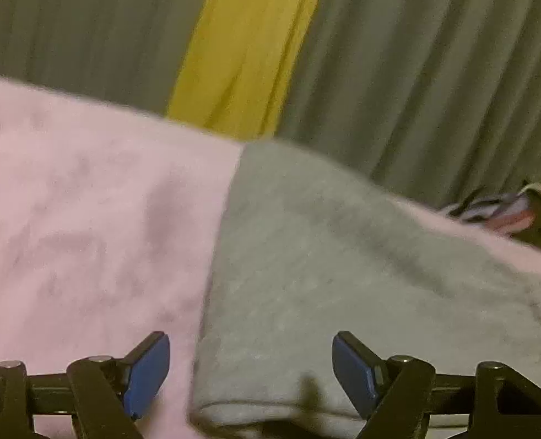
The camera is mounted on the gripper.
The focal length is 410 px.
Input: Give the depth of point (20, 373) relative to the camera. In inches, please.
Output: It's about 3.1 inches away.
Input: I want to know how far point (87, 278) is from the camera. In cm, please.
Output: Point (87, 278) sits about 22.9 centimetres away.
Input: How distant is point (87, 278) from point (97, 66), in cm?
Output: roughly 94.7 centimetres
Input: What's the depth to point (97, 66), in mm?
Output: Roughly 985 millimetres from the viewpoint.
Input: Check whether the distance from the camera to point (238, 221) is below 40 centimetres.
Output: Yes
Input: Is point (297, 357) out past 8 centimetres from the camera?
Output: Yes
